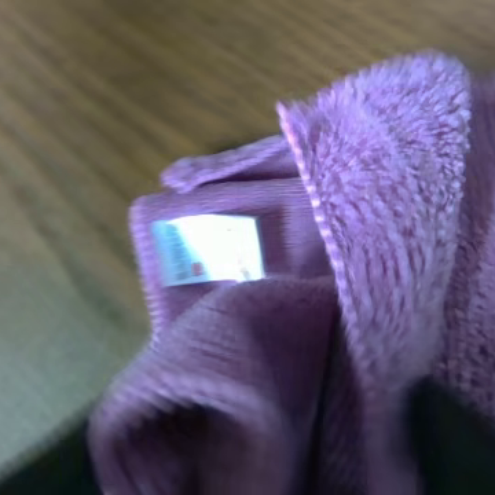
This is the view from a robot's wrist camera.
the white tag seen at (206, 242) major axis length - 3.1 cm
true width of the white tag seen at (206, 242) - 1.9 cm
